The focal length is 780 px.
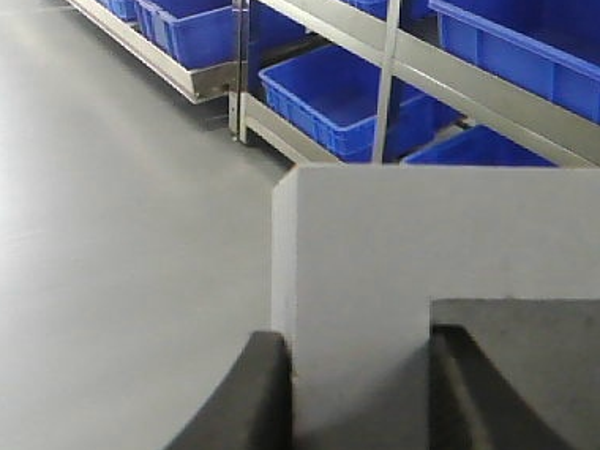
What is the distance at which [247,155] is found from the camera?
2369 mm

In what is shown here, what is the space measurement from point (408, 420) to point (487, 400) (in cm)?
2.1

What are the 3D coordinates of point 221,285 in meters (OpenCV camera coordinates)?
(-0.179, 0.138, 1.824)

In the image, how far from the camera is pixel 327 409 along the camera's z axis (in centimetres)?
11.5

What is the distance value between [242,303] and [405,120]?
1.919 feet

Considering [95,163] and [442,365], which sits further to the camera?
[95,163]

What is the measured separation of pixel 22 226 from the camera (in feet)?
6.54

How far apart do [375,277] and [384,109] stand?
170.4 cm

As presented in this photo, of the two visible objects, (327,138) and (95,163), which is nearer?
(327,138)

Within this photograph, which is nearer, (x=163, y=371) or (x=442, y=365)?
(x=442, y=365)

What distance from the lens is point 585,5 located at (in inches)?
62.28

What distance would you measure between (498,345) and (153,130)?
242.1cm

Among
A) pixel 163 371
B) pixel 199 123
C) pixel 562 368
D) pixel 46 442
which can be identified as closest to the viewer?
pixel 562 368

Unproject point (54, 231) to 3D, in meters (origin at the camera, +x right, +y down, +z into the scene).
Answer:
(-0.604, 0.014, 1.987)

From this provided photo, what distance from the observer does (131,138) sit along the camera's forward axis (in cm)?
243.1

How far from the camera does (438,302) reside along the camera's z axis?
0.423ft

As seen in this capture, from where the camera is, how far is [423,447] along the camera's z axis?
0.12 m

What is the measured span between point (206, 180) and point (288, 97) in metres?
0.34

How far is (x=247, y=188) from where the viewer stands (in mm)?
2203

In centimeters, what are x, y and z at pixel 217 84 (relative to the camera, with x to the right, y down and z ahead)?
(-25.3, -43.0, 238.9)

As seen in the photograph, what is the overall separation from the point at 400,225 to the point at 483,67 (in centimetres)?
144.2

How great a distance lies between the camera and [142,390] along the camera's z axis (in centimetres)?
152.7

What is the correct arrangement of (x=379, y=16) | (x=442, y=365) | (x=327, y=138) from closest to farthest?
(x=442, y=365) < (x=379, y=16) < (x=327, y=138)
